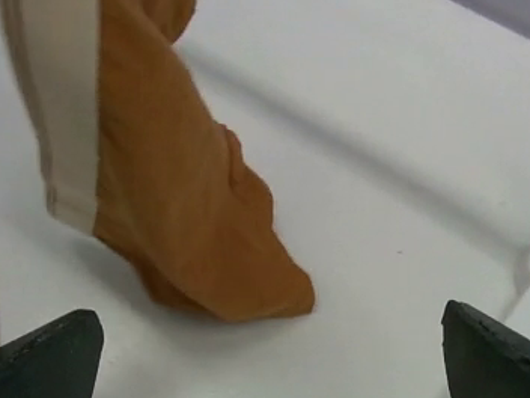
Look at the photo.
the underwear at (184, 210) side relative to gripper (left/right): Left.
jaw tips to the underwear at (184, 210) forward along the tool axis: 12.7 centimetres.
